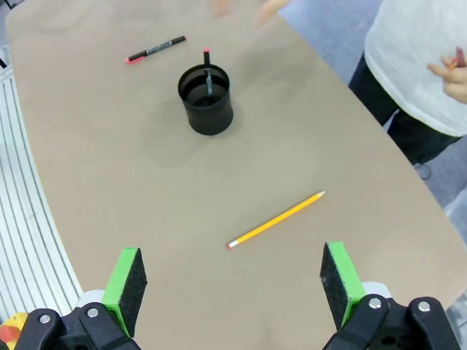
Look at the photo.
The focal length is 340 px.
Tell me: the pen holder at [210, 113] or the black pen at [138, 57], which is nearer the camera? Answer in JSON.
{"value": "pen holder"}

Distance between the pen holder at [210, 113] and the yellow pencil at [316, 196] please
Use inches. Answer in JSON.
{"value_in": 8.5}

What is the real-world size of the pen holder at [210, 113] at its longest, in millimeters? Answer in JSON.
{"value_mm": 122}

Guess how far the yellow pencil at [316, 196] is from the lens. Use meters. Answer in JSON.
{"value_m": 0.529}

